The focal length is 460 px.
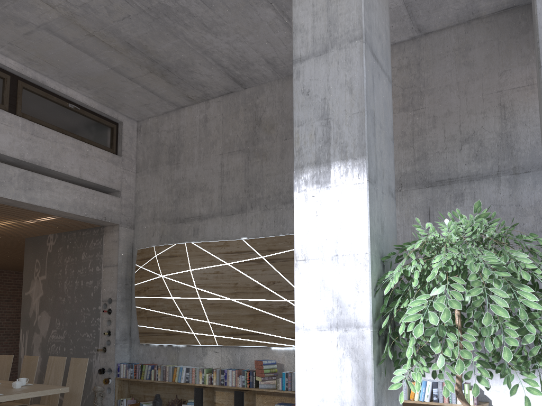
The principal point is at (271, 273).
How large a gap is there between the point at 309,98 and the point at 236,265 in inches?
168

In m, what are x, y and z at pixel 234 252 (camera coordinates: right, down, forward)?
(-0.52, -0.29, 6.64)

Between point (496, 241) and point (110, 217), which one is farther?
point (110, 217)

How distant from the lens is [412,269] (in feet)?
7.32

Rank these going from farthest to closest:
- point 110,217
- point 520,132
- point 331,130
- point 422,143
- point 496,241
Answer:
point 110,217
point 422,143
point 520,132
point 331,130
point 496,241

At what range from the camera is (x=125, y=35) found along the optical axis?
564cm

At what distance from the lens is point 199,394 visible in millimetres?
6492

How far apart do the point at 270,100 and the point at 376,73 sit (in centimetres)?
448

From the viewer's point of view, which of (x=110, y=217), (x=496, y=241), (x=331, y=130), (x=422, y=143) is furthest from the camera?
(x=110, y=217)

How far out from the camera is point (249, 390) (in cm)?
626

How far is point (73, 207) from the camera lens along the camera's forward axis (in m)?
6.82

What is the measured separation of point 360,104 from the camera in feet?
7.54

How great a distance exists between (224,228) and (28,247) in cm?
428

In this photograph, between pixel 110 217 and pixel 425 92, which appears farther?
pixel 110 217

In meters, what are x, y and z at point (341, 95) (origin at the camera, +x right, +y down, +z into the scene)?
(0.36, -0.90, 2.36)

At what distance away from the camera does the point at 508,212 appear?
5.00 m

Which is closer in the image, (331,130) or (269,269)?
(331,130)

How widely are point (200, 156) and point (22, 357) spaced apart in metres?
4.99

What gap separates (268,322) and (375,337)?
4124 millimetres

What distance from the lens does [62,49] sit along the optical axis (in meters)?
5.92

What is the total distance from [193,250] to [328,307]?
4794mm

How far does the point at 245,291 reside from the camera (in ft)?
21.3

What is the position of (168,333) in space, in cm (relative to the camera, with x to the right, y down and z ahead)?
(-156, 93, 707)
